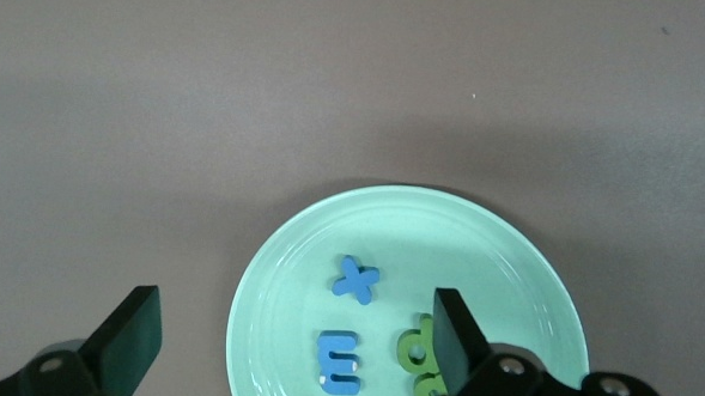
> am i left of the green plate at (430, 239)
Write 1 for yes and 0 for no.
1
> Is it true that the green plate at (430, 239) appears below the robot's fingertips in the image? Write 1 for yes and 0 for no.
0
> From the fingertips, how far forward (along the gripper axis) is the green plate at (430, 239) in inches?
4.4
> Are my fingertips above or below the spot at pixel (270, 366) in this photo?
above
